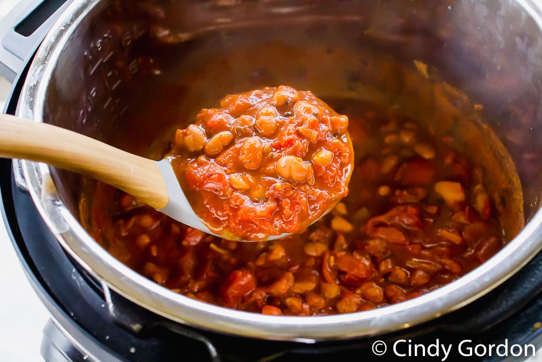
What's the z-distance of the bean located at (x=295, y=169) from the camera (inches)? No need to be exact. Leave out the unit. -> 13
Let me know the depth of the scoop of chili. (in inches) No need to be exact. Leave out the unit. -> 14
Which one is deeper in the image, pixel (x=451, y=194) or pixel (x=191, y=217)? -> pixel (x=451, y=194)
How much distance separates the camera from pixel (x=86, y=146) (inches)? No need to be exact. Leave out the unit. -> 12
